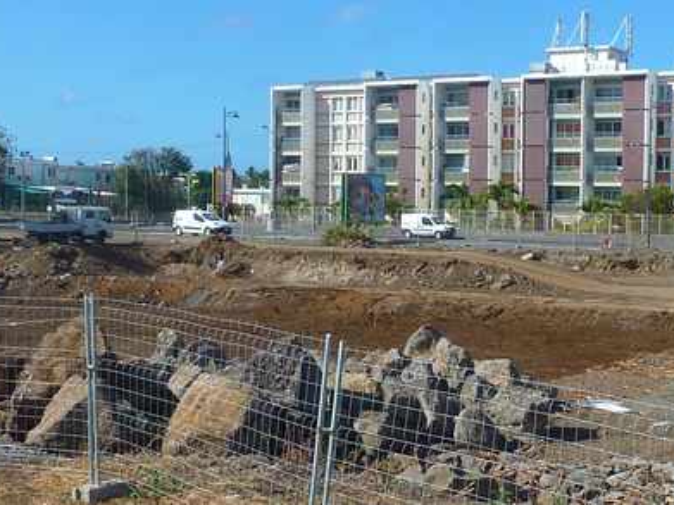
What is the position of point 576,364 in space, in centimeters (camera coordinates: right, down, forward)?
(371, 174, 2173)

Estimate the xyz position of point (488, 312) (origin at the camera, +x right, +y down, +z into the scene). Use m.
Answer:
(3.32, 1.32, 30.81)

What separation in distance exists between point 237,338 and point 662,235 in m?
52.1

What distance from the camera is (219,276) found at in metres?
44.0

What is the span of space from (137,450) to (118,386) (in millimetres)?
928

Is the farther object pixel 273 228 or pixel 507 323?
pixel 273 228

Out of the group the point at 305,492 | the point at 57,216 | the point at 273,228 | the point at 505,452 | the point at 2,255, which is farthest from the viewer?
the point at 273,228

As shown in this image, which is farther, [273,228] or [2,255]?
[273,228]

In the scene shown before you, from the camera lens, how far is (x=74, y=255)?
45.2 m

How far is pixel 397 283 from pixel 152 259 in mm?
10805

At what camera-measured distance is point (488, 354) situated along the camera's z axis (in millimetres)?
23583

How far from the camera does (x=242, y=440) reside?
1032cm

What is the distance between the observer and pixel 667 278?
42432mm

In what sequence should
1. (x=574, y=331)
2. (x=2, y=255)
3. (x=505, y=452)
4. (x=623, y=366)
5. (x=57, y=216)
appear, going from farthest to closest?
(x=57, y=216) → (x=2, y=255) → (x=574, y=331) → (x=623, y=366) → (x=505, y=452)

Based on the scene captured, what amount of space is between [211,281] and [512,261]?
408 inches

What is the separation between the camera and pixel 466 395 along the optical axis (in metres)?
13.8

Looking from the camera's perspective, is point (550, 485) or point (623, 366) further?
point (623, 366)

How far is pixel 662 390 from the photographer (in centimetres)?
1789

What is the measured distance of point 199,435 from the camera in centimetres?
1034

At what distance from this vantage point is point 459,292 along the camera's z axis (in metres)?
35.4

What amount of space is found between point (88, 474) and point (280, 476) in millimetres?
1288

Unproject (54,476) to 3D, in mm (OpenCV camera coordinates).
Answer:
(-1973, 1570, 10085)

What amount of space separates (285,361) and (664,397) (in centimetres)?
633
